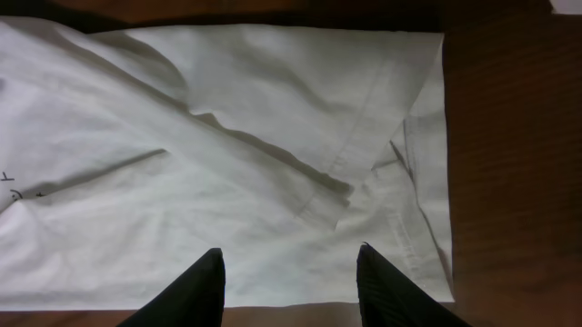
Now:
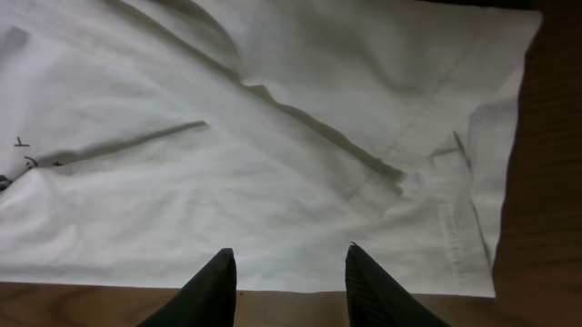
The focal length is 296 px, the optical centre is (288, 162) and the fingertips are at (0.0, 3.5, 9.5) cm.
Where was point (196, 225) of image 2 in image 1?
[171, 246]
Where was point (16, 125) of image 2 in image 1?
[2, 161]
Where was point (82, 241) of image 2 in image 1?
[67, 267]
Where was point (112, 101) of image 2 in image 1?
[82, 134]
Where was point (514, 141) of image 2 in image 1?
[448, 149]
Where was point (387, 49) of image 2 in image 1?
[314, 75]
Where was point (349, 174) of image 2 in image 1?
[298, 190]
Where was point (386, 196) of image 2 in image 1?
[334, 209]
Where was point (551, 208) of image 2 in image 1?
[495, 211]
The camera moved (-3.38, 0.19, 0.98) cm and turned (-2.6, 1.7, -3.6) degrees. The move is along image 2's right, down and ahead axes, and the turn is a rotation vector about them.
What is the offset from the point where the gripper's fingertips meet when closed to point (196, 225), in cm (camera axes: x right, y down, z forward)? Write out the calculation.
Same point in image 1: (171, 246)
Lens distortion: small
Corrected for the turn = (171, 246) rotated by (2.6, -1.7, 3.6) degrees = (157, 225)
Shift in x = 157 − 196 = -39 px
Pixels from centre = 157 − 288 = -131 px
Depth = (focal length × move right − pixels from centre × move ahead) / shift = (296 × (-3.38) − (-131) × 0.98) / (-39) = (-1000.48 − (-128.38)) / (-39) = -872.1 / (-39) = 22.4 cm
Right of the camera = (x − centre x) × depth / focal length = (196 − 288) × 22.4 / 296 = -7.0 cm
Down from the camera = (y − centre y) × depth / focal length = (225 − 162) × 22.4 / 296 = 4.8 cm
From the fingertips = (right, down, depth) − fingertips = (-7.0, 4.8, 22.4) − (0.0, 3.5, 9.5) = (-7.0, 1.3, 12.9) cm
Between the fingers? no
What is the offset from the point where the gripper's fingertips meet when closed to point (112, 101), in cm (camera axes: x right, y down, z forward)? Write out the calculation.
Same point in image 1: (82, 134)
Lens distortion: small
Corrected for the turn = (82, 134) rotated by (2.6, -1.7, 3.6) degrees = (70, 106)
Shift in x = 70 − 112 = -42 px
Pixels from centre = 70 − 288 = -218 px
Depth = (focal length × move right − pixels from centre × move ahead) / shift = (296 × (-3.38) − (-218) × 0.98) / (-42) = (-1000.48 − (-213.64)) / (-42) = -786.84 / (-42) = 18.7 cm
Right of the camera = (x − centre x) × depth / focal length = (112 − 288) × 18.7 / 296 = -11.1 cm
Down from the camera = (y − centre y) × depth / focal length = (101 − 162) × 18.7 / 296 = -3.9 cm
From the fingertips = (right, down, depth) − fingertips = (-11.1, -3.9, 18.7) − (0.0, 3.5, 9.5) = (-11.1, -7.4, 9.2) cm
Between the fingers? no
